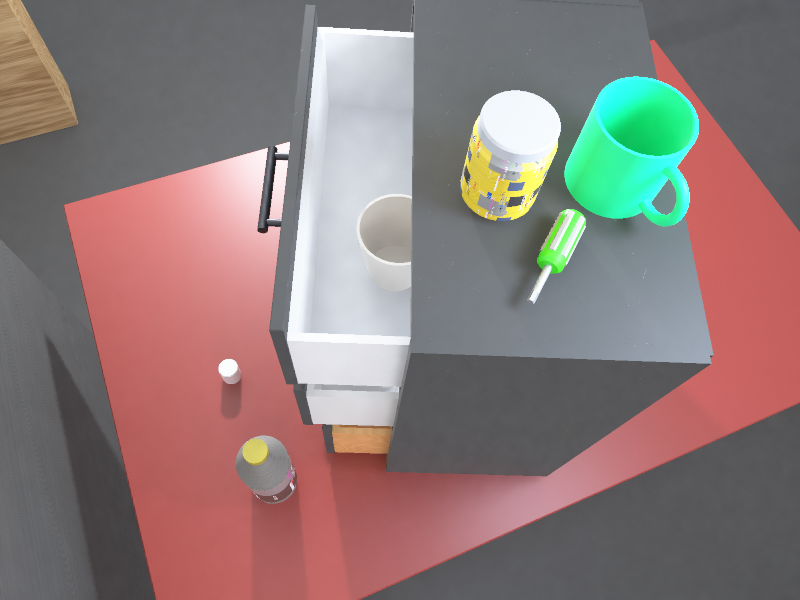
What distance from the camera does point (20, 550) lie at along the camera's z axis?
85.5 centimetres

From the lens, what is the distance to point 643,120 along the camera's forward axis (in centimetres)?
58.5

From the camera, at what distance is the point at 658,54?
4.591ft

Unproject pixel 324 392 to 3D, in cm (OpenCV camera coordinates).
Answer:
(-8.4, 10.3, 72.3)

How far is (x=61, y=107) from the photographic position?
204.6 cm

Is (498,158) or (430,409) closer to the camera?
(498,158)

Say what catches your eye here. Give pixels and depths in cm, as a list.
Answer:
- cup [387,240]: 73.8 cm
- cylinder [229,371]: 100.1 cm

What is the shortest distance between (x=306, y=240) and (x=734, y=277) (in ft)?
2.901

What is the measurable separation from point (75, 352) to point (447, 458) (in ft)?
3.042

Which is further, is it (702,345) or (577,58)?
(577,58)

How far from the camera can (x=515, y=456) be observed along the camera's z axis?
2.859 ft

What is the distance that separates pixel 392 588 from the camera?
5.230 feet

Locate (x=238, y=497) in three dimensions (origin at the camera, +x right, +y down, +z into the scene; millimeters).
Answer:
(-239, 292, 958)

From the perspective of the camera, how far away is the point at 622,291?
0.558 meters

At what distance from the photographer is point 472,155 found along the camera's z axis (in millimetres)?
531

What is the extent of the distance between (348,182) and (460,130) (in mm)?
204

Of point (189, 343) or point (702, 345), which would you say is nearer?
point (702, 345)

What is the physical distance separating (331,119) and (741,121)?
6.628ft
